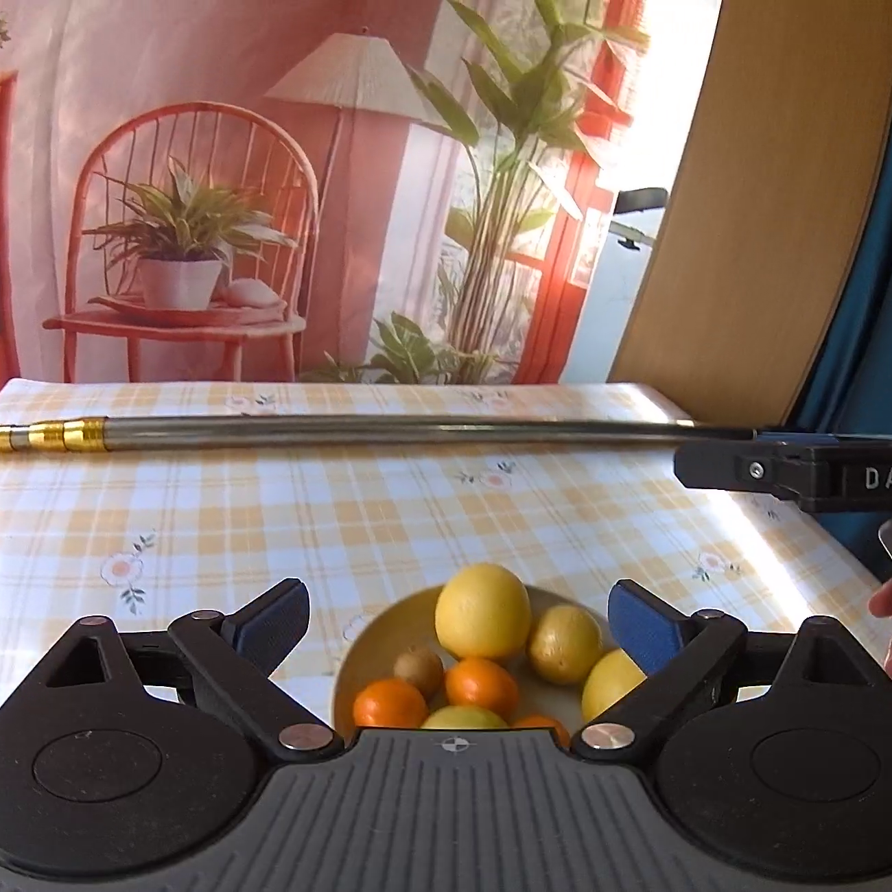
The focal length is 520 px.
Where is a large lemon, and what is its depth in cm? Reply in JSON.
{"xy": [482, 611], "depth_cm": 26.4}
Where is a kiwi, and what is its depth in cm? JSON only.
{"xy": [420, 671], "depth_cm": 25.2}
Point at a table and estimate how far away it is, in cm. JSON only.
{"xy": [261, 522], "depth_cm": 35.3}
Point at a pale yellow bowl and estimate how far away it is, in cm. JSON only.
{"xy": [374, 635], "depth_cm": 26.8}
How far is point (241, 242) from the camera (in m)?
0.687
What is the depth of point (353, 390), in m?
0.562
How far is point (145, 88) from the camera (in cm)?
48.4
